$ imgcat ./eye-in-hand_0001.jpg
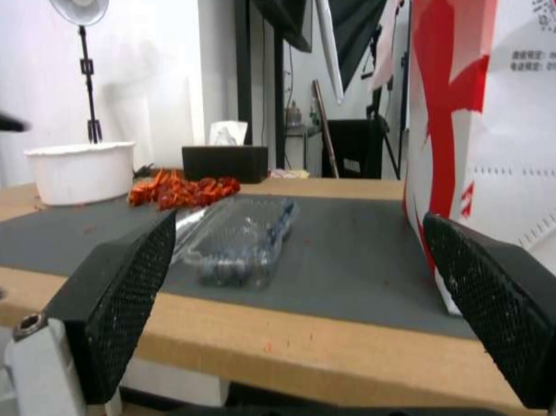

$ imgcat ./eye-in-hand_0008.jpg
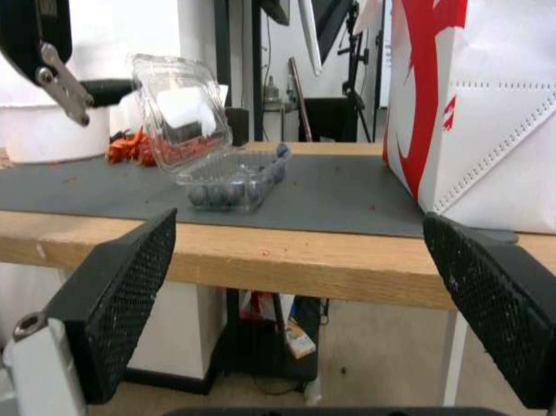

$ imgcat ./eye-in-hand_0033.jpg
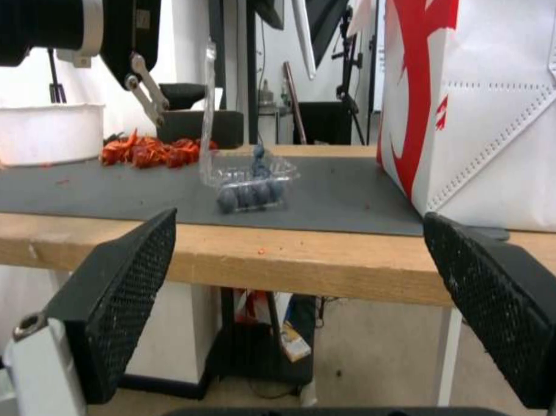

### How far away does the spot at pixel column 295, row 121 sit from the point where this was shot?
272.8cm

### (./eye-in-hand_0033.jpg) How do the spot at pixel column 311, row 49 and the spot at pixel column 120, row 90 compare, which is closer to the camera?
the spot at pixel column 120, row 90

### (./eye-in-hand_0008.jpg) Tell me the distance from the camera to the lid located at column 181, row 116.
32.0cm

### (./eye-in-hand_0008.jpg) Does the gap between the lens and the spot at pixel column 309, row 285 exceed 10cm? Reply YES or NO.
YES

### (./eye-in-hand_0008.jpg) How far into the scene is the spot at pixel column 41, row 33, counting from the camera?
21.0cm

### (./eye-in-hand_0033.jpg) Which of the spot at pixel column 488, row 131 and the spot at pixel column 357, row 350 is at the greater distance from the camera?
the spot at pixel column 357, row 350

